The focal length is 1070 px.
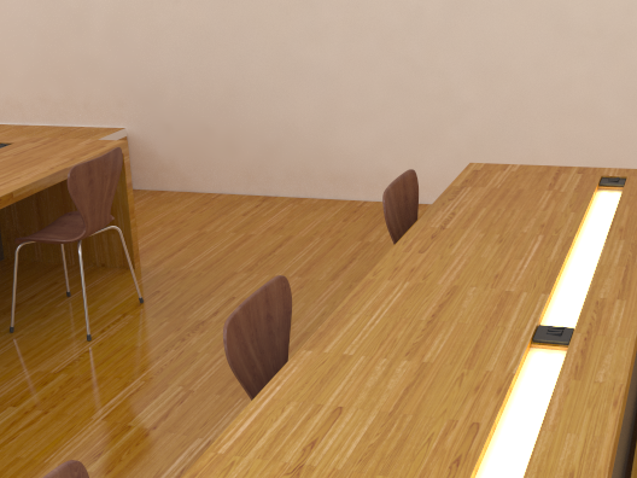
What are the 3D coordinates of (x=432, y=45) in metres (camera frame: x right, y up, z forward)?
(0.60, 1.01, 5.53)

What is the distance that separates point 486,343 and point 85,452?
4.87 ft

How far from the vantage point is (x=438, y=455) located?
2049mm

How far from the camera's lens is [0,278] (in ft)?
16.5

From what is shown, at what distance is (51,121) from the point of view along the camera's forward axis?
6.51 meters

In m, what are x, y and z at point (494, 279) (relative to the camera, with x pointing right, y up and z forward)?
(0.48, -0.11, 2.93)

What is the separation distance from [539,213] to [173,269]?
207cm

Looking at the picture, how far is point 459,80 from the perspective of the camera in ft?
18.2

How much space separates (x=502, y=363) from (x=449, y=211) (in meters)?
1.20

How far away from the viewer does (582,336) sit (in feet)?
8.32

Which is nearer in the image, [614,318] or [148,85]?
[614,318]

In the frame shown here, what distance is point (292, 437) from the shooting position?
215 cm

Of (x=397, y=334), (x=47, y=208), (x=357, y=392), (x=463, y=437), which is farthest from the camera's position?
(x=47, y=208)

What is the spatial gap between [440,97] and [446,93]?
0.04 metres

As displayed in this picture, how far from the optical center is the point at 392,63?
5637 mm

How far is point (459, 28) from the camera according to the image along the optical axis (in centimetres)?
545

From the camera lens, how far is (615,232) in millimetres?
3259

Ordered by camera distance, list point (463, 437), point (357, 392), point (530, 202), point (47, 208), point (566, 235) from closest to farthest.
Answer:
1. point (463, 437)
2. point (357, 392)
3. point (566, 235)
4. point (530, 202)
5. point (47, 208)

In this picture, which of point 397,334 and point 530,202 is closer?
point 397,334

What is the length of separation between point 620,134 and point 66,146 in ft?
8.86

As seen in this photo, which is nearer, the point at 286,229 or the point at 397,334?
the point at 397,334

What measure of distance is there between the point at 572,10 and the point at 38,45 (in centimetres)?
315

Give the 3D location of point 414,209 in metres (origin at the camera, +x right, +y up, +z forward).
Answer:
(0.34, 0.10, 3.77)
